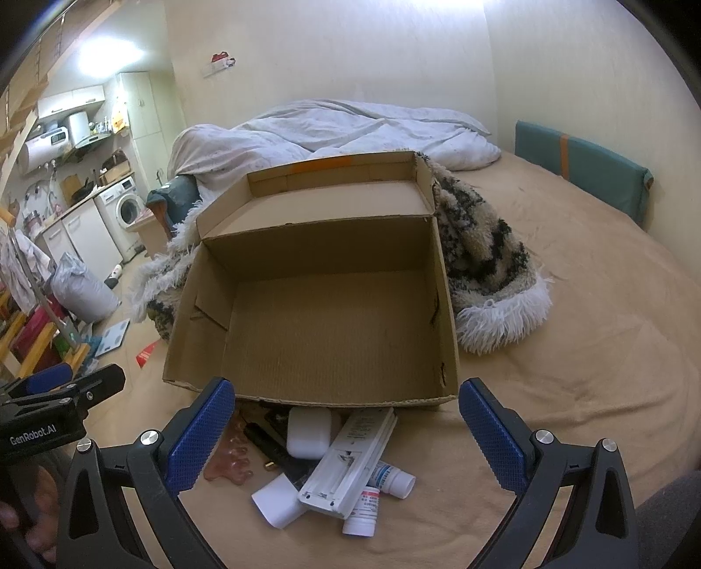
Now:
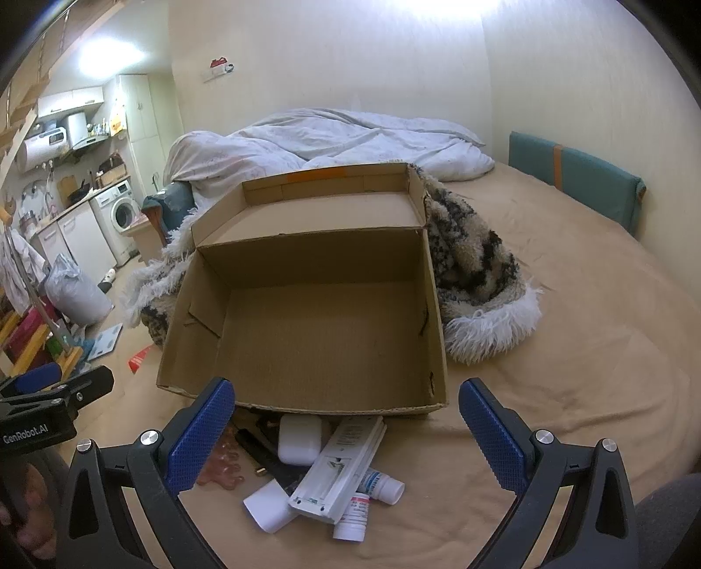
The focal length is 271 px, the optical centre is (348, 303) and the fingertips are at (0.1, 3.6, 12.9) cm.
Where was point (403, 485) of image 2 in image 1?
[414, 478]
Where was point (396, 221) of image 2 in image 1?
[404, 210]
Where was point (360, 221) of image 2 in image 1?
[369, 209]
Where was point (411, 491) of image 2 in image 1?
[423, 484]
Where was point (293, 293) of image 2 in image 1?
[301, 285]
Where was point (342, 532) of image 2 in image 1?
[352, 526]
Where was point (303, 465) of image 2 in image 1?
[313, 459]
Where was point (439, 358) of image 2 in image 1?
[451, 348]
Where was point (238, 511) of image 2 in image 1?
[248, 507]
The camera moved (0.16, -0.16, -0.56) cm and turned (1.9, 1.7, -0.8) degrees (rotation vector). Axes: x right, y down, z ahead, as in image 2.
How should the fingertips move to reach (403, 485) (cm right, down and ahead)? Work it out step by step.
Match in image 1: (414, 478)
Lens distortion: too large to triangulate
Depth by eye ≈ 19.7 cm
Right of the camera ≈ 4.9 cm
Down from the camera ≈ 16.1 cm
From the fingertips = (right, down, depth) - fingertips = (4.9, 16.1, 19.7) - (0.1, 3.6, 12.9) = (4.8, 12.5, 6.8) cm
Between the fingers? no
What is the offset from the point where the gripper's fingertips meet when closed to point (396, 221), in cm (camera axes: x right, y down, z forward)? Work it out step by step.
Match in image 1: (404, 210)
Lens distortion: small
With the camera's turn undone = (404, 210) rotated by (-1.9, -1.7, 0.8) degrees = (396, 221)
Parallax in x = 396 - 396 = 0 px, too small to triangulate
Depth by eye ≈ 28.3 cm
Right of the camera ≈ 5.2 cm
Down from the camera ≈ -9.0 cm
From the fingertips = (right, down, depth) - fingertips = (5.2, -9.0, 28.3) - (0.1, 3.6, 12.9) = (5.1, -12.6, 15.4) cm
Between the fingers? no
